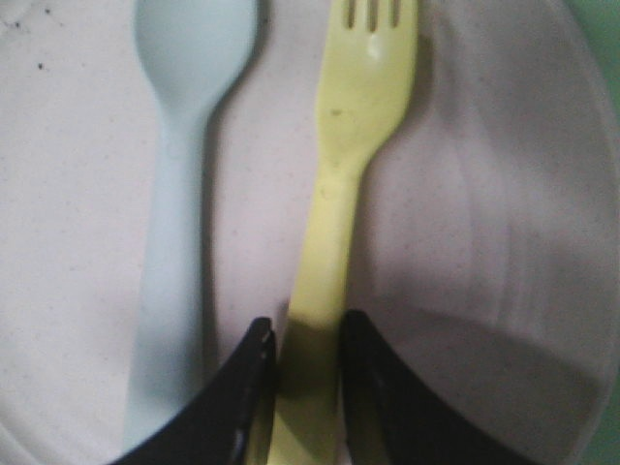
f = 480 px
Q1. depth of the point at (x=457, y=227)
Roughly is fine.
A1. It's roughly 0.12 metres from the lens.

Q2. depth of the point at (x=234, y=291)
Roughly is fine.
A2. It's roughly 0.13 metres from the lens.

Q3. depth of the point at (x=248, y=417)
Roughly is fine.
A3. It's roughly 0.07 metres from the lens.

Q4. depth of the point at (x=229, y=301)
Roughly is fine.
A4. It's roughly 0.13 metres from the lens.

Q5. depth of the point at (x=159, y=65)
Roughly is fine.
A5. It's roughly 0.12 metres from the lens.

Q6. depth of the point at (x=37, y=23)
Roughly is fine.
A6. It's roughly 0.13 metres from the lens.

